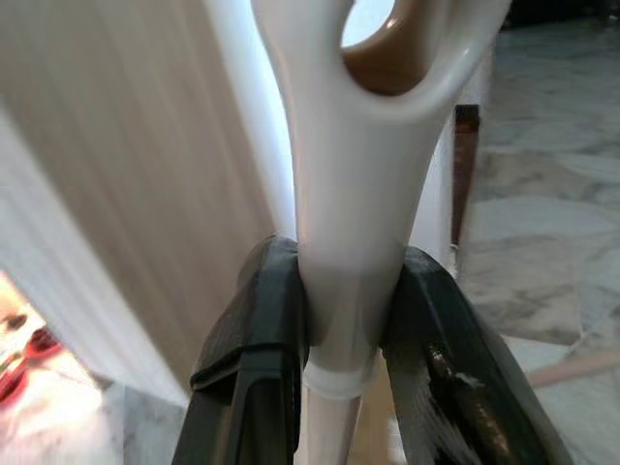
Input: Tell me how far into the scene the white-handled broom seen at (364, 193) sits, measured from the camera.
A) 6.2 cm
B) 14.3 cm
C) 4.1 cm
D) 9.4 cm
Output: A
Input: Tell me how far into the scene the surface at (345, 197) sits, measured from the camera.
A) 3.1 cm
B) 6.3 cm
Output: B
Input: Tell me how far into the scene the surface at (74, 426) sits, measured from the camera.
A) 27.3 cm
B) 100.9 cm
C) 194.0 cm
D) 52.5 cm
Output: B
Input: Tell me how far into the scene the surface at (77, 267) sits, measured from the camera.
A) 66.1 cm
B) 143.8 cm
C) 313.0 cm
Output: A
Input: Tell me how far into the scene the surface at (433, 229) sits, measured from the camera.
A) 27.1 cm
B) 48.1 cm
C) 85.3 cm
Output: C
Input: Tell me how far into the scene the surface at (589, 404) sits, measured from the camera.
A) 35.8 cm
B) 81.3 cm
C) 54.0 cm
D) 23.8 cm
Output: B
